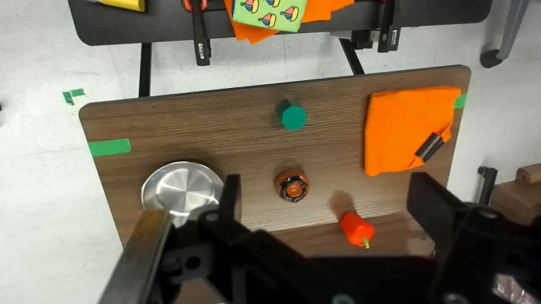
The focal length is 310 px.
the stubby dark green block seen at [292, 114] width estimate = 38 millimetres
